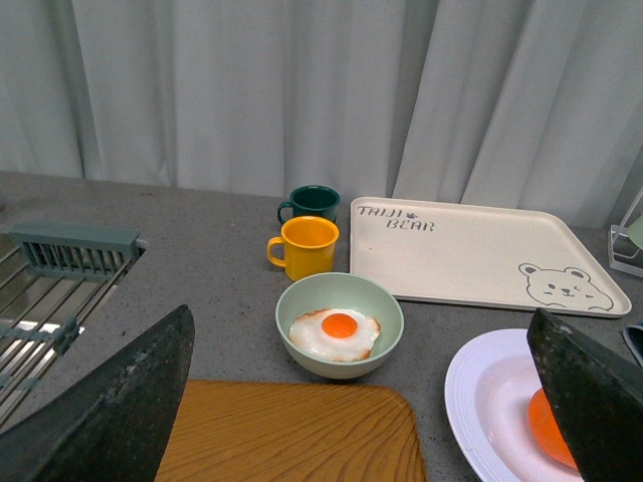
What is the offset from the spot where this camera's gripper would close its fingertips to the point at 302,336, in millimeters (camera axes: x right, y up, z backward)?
(-30, -78, -329)

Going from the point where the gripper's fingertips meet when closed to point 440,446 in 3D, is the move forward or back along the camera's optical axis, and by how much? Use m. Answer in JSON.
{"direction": "forward", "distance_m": 0.264}

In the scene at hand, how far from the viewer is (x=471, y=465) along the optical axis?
1.044 ft

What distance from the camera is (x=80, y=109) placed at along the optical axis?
0.72 metres

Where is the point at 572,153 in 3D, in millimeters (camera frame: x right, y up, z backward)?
(415, 155, -657)

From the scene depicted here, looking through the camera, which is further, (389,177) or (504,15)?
(389,177)

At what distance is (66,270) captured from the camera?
2.108 ft

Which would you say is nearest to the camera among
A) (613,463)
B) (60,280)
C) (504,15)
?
(613,463)

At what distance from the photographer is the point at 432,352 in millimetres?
460

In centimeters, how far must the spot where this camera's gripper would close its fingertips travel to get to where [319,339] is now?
33.9

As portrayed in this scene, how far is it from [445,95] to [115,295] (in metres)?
0.56

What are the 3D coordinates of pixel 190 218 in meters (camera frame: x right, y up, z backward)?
(-0.222, 0.049, -0.681)

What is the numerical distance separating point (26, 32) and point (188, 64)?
0.26 m

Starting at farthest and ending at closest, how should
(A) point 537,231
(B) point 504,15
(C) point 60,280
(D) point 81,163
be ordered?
1. (D) point 81,163
2. (A) point 537,231
3. (C) point 60,280
4. (B) point 504,15

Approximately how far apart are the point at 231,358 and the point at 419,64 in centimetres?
51.1

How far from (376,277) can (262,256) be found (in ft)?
0.56

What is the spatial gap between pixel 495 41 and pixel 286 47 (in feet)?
1.04

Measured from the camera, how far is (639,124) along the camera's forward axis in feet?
2.03

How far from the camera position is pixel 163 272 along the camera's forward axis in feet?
1.82

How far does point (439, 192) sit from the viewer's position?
73.2 cm

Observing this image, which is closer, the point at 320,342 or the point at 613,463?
the point at 613,463

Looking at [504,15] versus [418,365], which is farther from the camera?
[504,15]

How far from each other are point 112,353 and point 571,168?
735 millimetres

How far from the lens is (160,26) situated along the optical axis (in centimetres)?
62.7

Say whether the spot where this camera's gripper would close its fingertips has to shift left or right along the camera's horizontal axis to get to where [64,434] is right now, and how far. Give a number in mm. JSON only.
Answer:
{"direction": "left", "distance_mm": 49}

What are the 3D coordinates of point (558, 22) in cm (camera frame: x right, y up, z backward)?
(33.1, 31.4, -55.4)

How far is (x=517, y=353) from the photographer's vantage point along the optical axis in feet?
1.42
